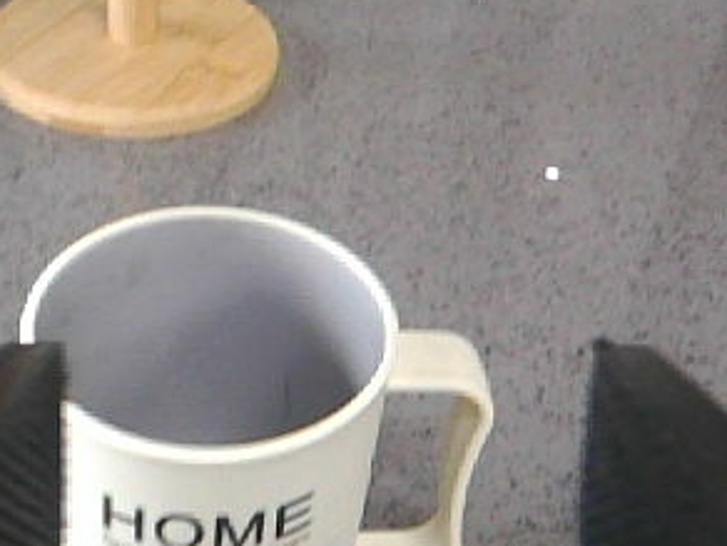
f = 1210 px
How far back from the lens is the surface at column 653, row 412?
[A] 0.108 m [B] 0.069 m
[A]
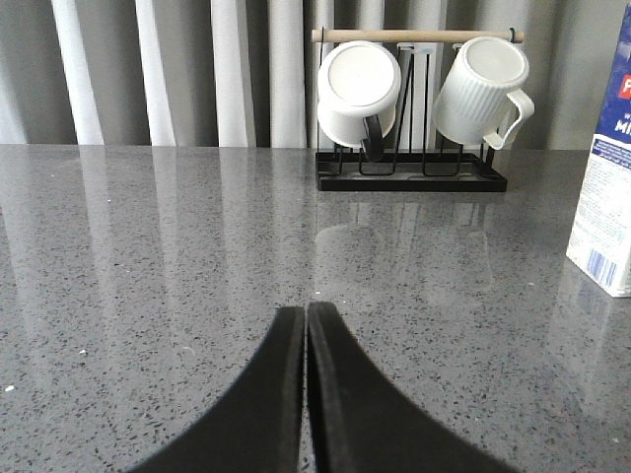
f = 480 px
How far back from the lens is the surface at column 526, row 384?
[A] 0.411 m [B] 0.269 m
[B]
